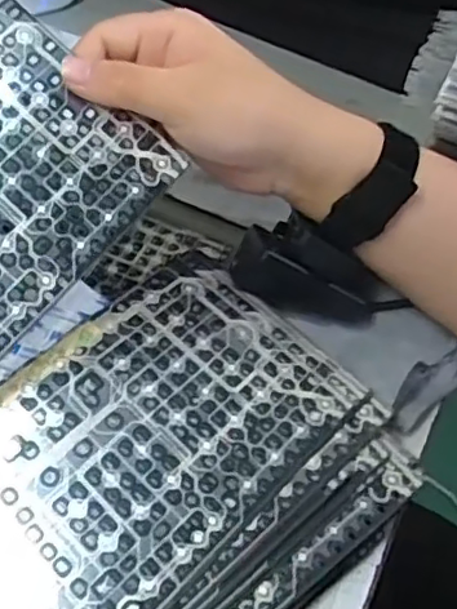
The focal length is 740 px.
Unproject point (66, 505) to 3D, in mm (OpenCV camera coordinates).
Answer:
(-71, 86, 320)

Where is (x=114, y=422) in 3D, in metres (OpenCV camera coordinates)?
(-0.054, 0.054, 0.343)

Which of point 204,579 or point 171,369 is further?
point 171,369

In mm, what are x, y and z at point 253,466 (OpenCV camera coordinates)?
(11, 73, 343)

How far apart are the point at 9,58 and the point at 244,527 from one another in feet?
0.797

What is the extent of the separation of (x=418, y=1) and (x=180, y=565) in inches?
16.39

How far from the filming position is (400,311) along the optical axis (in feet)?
1.419

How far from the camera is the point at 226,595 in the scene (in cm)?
31.2

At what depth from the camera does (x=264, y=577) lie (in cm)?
32.2

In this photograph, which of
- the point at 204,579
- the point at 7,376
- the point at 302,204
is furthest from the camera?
the point at 302,204

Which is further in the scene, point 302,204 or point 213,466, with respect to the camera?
point 302,204

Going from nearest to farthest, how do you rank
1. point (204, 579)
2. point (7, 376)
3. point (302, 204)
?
1. point (204, 579)
2. point (7, 376)
3. point (302, 204)

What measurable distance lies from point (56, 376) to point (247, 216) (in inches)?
7.27

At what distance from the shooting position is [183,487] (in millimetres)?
332

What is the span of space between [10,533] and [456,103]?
0.334 m

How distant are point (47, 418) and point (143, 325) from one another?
0.069 m

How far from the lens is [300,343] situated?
0.385 m

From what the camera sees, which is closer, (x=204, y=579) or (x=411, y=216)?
(x=204, y=579)

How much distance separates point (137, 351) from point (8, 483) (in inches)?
3.41

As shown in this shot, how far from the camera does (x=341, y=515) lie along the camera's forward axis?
1.127ft

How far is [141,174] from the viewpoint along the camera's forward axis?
351mm

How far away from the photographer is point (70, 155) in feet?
1.126

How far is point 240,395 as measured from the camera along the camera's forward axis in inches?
14.20
